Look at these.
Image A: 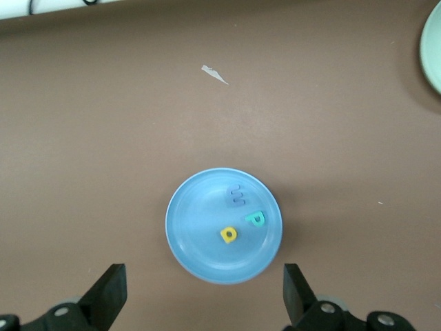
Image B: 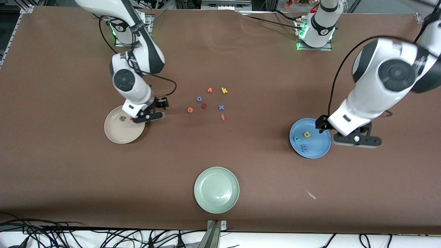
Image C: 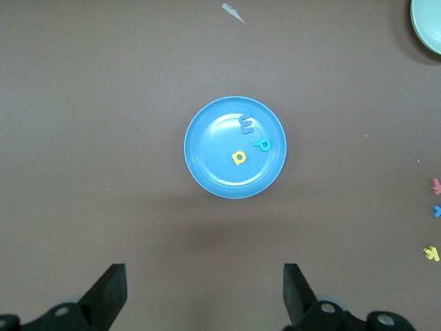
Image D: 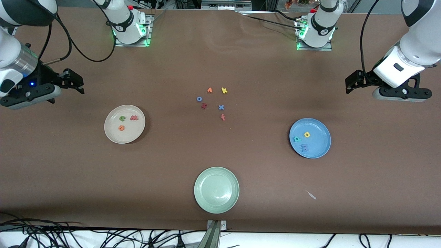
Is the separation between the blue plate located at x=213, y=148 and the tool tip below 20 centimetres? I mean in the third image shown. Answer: no
